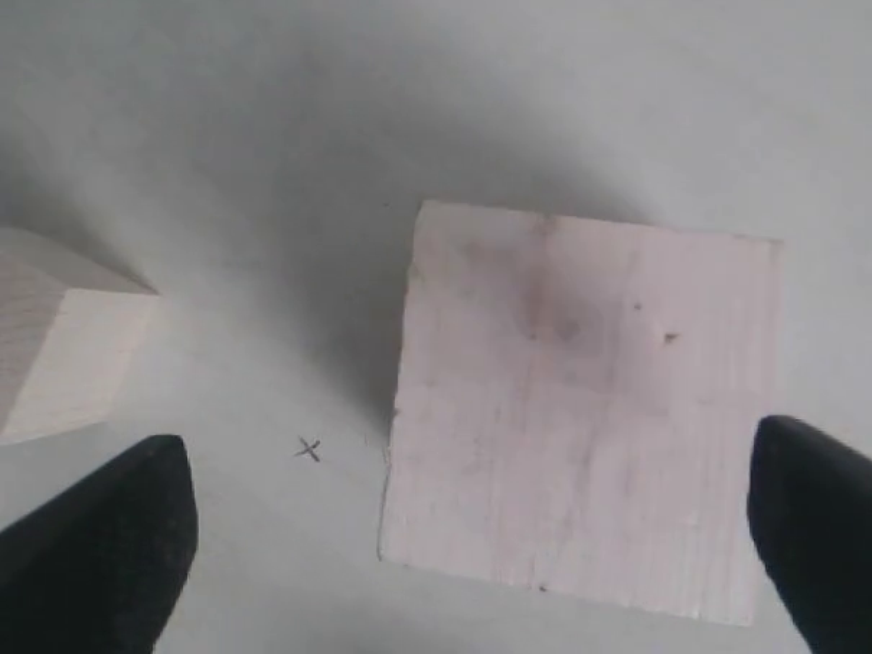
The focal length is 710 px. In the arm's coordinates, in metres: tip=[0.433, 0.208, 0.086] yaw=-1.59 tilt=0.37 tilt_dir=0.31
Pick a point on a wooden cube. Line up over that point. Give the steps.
Wooden cube: pixel (584, 388)
Going straight down, the gripper lands at: (480, 444)
Gap right in the picture ≈ 0.021 m
Gap up in the picture ≈ 0.012 m
Picture right, in the arm's axes = (cos(yaw), sin(yaw)) = (cos(-1.59), sin(-1.59)) = (-0.019, -1.000)
Picture up, in the arm's axes = (-sin(yaw), cos(yaw)) = (1.000, -0.019)
Move = gap right * picture right + gap up * picture up = 0.021 * (-0.019, -1.000) + 0.012 * (1.000, -0.019) = (0.012, -0.021) m
Target = tip + move = (0.433, 0.208) + (0.012, -0.021) = (0.445, 0.187) m
Length of the move = sqrt(0.012^2 + (-0.021)^2) = 0.024 m
Lined up to begin with (within 0.02 m)? 0.024 >= 0.02, so no
